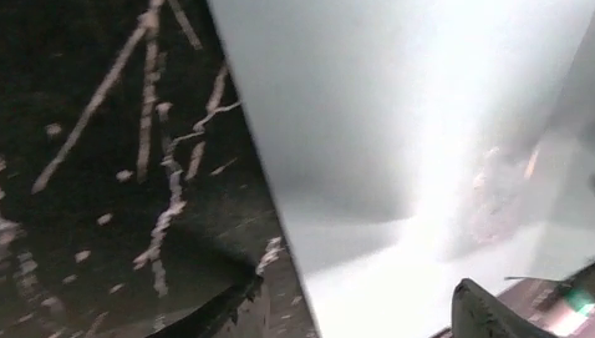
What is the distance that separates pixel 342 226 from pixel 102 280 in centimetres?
6.1

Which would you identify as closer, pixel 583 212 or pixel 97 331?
pixel 97 331

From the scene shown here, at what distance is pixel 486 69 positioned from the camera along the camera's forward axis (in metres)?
0.126

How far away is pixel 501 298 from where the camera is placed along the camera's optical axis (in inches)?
10.77

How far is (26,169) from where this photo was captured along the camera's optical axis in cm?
9.4

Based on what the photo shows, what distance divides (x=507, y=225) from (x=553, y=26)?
9.2cm

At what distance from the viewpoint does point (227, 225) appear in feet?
0.415

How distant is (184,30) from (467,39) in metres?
0.061

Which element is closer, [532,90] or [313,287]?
[532,90]

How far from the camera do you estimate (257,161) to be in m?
0.117

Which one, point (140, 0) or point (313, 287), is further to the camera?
point (313, 287)

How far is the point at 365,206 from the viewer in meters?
0.144

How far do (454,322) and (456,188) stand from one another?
42mm

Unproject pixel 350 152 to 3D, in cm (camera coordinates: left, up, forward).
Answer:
(-1.3, 0.4, 12.5)

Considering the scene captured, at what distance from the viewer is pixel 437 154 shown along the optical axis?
142 millimetres

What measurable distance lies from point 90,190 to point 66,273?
2.3 centimetres

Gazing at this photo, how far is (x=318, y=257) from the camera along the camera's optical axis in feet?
0.497

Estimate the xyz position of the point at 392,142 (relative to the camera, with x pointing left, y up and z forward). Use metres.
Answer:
(-0.023, 0.006, 0.130)

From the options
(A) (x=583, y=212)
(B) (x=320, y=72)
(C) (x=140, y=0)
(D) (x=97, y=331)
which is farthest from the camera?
(A) (x=583, y=212)

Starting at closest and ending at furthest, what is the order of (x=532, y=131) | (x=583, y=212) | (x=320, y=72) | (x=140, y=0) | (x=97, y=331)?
(x=140, y=0)
(x=320, y=72)
(x=97, y=331)
(x=532, y=131)
(x=583, y=212)

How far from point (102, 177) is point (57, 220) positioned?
0.47 inches

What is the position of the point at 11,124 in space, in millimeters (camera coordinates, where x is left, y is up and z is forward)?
(43, 6, 87)

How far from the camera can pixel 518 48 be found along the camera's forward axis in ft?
0.415
